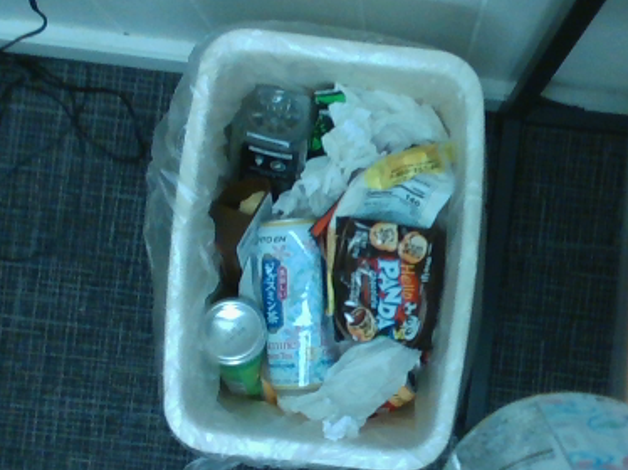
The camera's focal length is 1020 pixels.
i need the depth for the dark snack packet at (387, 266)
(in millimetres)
About 789mm.
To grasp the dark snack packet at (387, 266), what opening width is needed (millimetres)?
Probably around 84mm.
